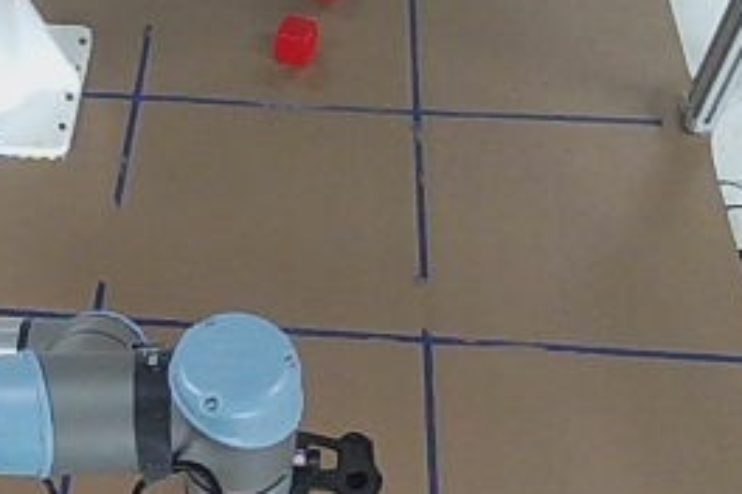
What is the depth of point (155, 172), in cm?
139.9
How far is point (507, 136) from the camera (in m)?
1.44
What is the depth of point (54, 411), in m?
0.60
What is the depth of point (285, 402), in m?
0.58
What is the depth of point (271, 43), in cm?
154.9
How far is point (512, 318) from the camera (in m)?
1.26
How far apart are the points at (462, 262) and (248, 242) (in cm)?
27.1
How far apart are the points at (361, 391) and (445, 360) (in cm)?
11.2
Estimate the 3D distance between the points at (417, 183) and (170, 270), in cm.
36.2
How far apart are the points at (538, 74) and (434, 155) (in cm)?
24.3
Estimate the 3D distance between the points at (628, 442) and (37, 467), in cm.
78.2
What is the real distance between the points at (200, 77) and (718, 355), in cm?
79.4
